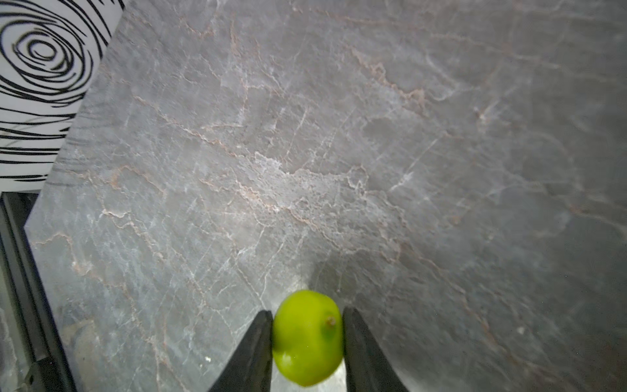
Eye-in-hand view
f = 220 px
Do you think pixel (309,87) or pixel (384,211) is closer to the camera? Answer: pixel (384,211)
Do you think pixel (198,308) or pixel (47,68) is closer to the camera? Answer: pixel (198,308)
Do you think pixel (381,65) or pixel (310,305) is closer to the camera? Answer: pixel (310,305)
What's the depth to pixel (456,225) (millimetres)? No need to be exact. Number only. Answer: 94
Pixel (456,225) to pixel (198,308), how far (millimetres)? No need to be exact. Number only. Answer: 158
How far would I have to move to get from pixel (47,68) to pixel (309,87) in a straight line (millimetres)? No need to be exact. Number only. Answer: 326
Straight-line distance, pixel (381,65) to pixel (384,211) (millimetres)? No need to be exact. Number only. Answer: 69
